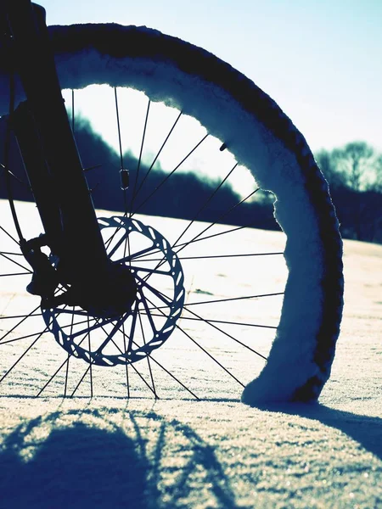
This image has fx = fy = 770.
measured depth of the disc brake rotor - 88 cm
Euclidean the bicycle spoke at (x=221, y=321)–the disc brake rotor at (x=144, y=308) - 10 cm
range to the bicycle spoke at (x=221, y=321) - 92 cm
